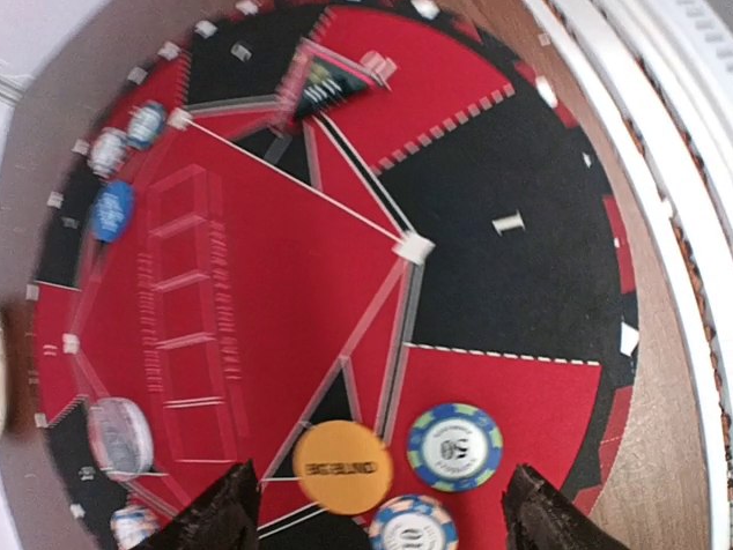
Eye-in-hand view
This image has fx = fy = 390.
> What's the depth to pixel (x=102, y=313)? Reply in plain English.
I'd say 24.6 centimeters.
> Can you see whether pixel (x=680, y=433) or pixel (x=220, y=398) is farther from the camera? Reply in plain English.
Pixel (x=220, y=398).
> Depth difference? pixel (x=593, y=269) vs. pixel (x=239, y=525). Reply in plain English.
Depth difference is 6.9 centimeters.
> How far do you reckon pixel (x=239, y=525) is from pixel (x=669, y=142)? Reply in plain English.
About 23.7 centimeters, straight-line.
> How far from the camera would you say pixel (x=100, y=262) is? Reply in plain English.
Looks like 25.5 centimeters.
